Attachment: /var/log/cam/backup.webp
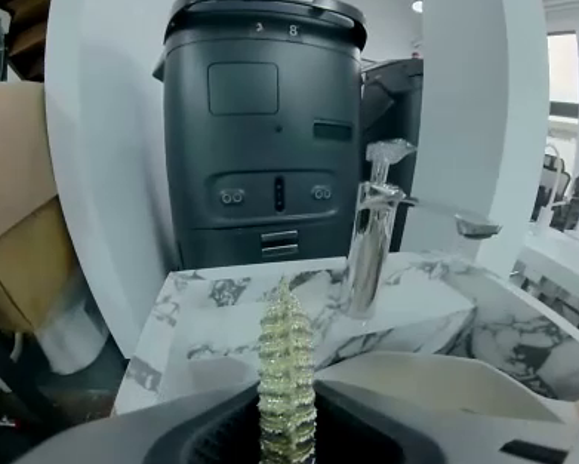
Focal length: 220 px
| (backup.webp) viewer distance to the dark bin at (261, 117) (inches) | 20.2 |
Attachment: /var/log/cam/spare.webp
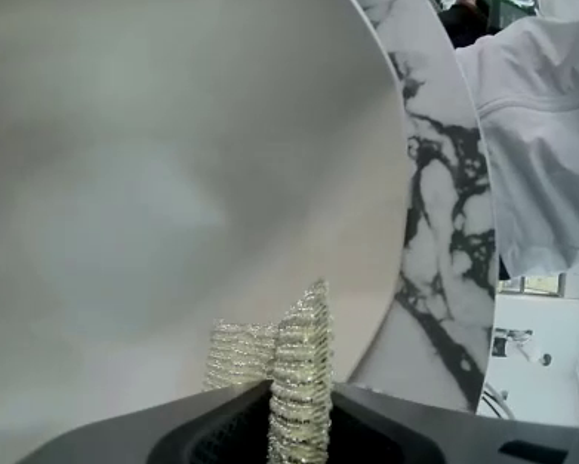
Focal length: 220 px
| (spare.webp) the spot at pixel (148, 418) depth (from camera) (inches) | 2.1 |
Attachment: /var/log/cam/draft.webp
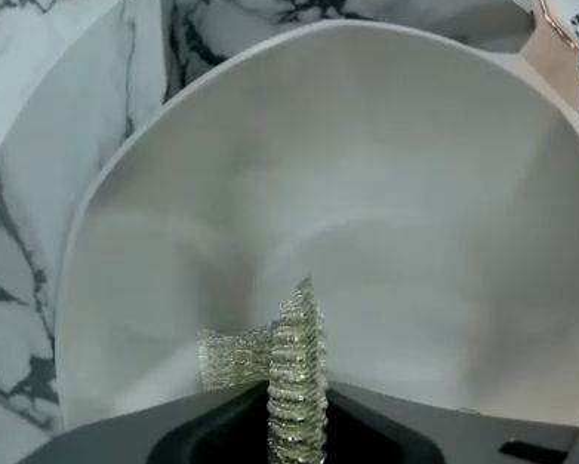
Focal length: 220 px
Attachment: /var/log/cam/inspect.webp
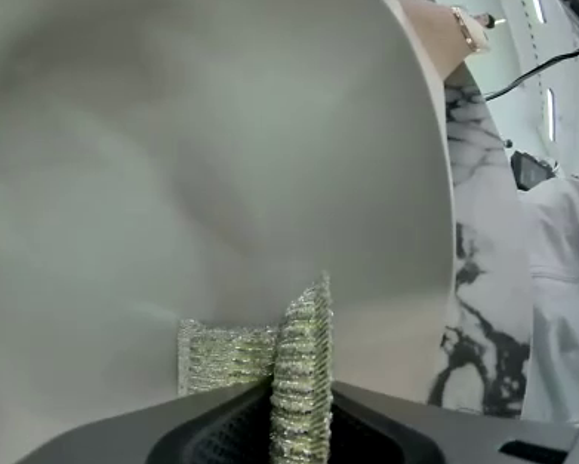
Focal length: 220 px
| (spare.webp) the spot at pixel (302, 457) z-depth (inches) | 2.5 |
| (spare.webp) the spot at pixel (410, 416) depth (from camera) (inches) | 2.1 |
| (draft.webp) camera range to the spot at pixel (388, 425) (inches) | 2.0 |
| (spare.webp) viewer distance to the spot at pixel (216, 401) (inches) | 2.7 |
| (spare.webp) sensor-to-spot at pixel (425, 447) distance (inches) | 1.5 |
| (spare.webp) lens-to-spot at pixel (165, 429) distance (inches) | 1.9 |
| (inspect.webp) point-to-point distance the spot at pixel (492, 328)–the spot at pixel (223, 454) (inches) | 4.8 |
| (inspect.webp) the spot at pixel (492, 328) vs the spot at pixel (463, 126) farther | spot at pixel (463, 126) |
